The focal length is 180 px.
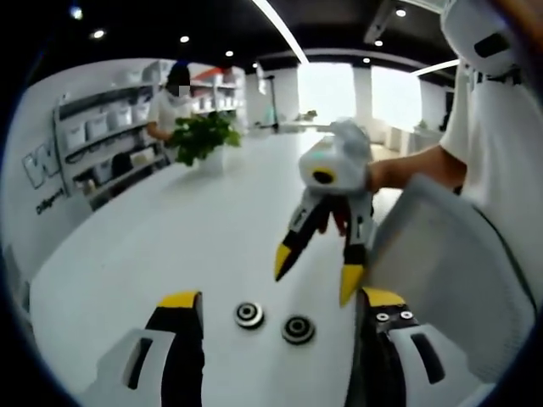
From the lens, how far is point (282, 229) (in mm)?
407

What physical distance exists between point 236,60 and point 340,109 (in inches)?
123.84

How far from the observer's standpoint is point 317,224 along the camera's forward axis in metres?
0.239

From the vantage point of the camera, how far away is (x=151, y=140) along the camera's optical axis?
86.54 inches

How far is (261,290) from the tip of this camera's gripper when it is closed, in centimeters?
17.3

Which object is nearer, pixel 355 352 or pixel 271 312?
pixel 355 352

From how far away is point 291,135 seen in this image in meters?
1.724

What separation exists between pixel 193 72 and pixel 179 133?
3322 mm

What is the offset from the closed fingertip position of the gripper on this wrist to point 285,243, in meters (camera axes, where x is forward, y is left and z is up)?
(0.117, -0.007, 0.012)

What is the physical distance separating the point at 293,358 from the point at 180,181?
85.6cm

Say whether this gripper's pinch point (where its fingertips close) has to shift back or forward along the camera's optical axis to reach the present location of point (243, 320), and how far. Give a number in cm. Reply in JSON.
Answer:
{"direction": "forward", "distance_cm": 9.0}

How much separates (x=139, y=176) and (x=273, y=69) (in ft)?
14.776

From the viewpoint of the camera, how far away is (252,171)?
77.8 centimetres

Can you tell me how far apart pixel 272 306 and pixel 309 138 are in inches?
57.41

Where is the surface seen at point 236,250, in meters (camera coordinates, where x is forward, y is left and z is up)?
(0.355, 0.084, -0.087)

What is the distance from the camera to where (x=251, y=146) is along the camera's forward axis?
1327 millimetres

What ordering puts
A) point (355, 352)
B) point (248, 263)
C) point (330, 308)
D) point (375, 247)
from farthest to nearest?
point (248, 263)
point (375, 247)
point (330, 308)
point (355, 352)

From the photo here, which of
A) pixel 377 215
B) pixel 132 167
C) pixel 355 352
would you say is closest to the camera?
pixel 355 352

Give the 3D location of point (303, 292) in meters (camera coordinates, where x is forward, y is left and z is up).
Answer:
(0.260, -0.041, -0.132)

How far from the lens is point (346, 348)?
6.59 inches

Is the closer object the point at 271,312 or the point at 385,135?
the point at 271,312

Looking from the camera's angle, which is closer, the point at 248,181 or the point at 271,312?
the point at 271,312

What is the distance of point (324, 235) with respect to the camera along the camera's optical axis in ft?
1.230

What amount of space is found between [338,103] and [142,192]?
16.092 feet

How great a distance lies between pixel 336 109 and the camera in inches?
164.27

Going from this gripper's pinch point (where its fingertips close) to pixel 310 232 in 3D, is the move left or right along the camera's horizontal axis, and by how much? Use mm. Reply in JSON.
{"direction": "right", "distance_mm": 42}

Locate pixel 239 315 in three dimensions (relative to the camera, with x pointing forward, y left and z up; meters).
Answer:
(0.211, 0.051, -0.146)
